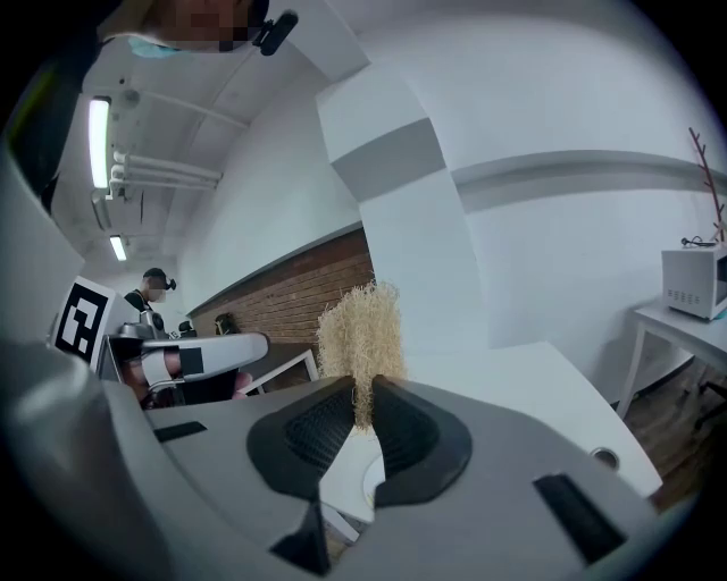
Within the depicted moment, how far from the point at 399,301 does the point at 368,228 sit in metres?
0.33

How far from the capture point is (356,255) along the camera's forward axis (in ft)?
3.08

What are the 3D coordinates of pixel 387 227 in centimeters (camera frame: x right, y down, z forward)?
(9.0, -25.5, 65.5)

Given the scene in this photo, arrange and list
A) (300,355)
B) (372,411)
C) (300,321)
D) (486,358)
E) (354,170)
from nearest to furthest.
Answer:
(372,411) → (486,358) → (354,170) → (300,355) → (300,321)

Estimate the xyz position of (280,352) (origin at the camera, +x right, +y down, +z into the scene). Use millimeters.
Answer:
(-633, 453, 1158)

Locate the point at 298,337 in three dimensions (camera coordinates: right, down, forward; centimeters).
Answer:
(-52.1, 35.9, 125.6)

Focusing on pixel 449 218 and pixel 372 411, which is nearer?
pixel 372 411

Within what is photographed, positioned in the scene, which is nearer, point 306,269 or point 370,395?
point 370,395

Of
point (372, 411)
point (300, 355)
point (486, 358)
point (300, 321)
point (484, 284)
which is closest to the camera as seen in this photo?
point (372, 411)

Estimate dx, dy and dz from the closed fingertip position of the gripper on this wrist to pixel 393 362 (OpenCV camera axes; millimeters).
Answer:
(27, -3, 8)

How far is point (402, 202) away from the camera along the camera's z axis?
0.61 meters

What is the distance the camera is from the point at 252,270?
3.903 ft

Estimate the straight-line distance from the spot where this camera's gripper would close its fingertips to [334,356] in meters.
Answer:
0.02

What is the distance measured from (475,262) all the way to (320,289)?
2.860 ft

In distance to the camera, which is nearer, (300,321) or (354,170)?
(354,170)

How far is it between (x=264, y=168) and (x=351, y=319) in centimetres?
150.5

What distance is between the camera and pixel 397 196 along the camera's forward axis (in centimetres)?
62.0

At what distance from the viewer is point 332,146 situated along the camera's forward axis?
0.55 m

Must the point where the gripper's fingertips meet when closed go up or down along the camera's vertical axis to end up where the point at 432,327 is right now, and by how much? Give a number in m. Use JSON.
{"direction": "down", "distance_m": 0.087}

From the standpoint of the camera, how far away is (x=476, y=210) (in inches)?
24.89

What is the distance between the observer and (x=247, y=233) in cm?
116.9

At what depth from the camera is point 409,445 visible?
0.06 metres

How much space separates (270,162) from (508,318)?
5.674ft

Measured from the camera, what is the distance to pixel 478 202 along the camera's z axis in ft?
2.04

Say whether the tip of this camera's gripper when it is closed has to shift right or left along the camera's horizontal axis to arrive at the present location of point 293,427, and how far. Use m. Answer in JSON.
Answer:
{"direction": "left", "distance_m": 0.021}

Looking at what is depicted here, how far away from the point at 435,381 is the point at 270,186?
1433mm

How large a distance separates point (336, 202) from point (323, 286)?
51.2cm
